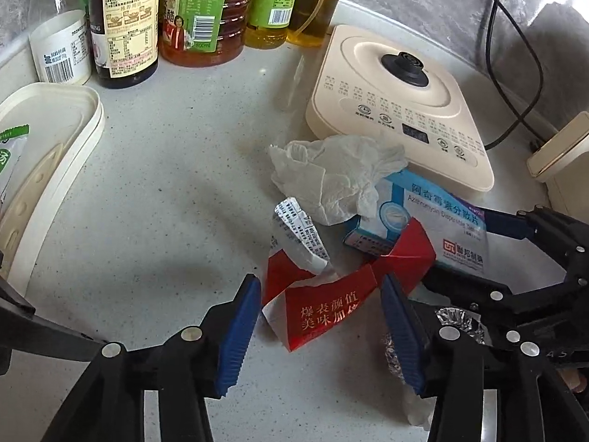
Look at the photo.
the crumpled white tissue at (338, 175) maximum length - 69 mm.
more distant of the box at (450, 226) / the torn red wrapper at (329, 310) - The box.
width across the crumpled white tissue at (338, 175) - 49 mm.
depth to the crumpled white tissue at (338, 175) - 152 mm.
